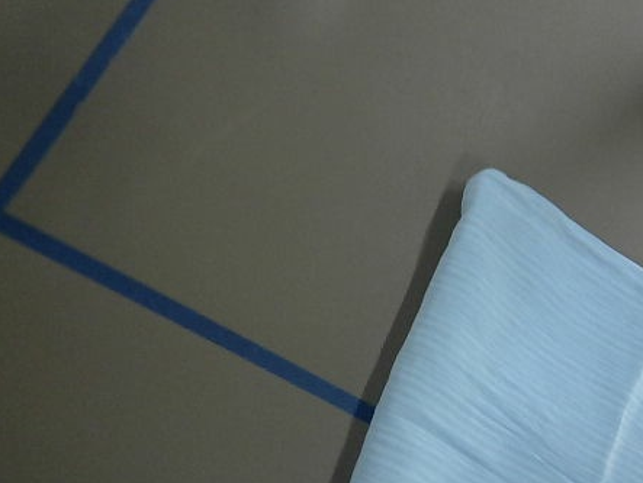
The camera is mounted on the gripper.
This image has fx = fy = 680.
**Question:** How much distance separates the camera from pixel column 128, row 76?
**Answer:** 351 millimeters

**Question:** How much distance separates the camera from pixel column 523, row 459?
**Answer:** 397 millimeters

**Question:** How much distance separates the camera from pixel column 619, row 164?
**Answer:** 472 millimeters

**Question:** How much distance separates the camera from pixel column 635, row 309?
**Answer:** 453 millimeters

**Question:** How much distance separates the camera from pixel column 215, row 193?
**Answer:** 357 millimeters

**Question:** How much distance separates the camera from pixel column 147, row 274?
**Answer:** 336 millimeters

